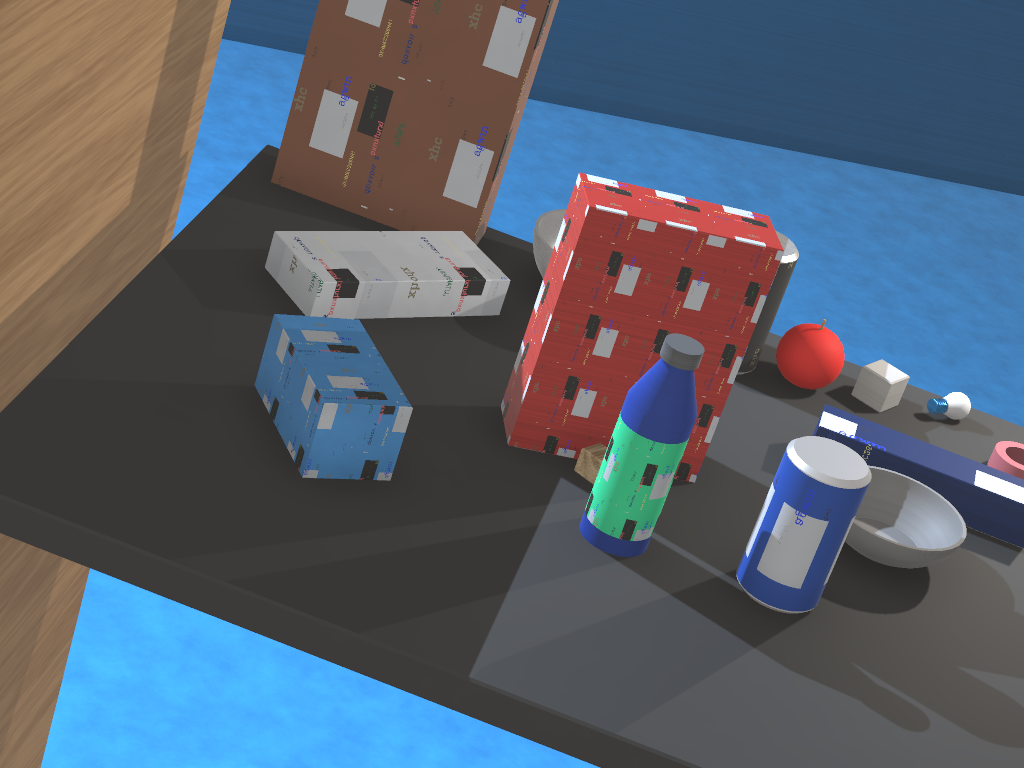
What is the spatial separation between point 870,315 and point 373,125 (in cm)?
271.4

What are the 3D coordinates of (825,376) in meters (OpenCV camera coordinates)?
(0.278, -0.007, 2.065)

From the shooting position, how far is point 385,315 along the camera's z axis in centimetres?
197.1

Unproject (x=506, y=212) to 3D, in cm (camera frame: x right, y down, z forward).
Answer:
(-1.1, -33.7, 458.9)

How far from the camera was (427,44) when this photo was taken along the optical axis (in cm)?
205.1

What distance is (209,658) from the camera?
3073 millimetres

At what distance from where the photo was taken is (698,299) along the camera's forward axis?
1.797 metres

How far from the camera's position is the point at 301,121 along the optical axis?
210.8 cm

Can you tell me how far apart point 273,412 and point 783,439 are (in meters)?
0.470

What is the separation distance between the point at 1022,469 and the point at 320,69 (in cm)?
71.3

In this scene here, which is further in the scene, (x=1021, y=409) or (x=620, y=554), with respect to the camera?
(x=1021, y=409)

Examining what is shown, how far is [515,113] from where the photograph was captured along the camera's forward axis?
2064mm

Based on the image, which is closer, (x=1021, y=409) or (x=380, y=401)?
(x=380, y=401)

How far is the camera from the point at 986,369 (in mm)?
4608

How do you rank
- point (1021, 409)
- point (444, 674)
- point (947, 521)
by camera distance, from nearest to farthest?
1. point (444, 674)
2. point (947, 521)
3. point (1021, 409)

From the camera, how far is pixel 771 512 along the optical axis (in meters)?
1.726

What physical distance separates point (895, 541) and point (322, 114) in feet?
2.110
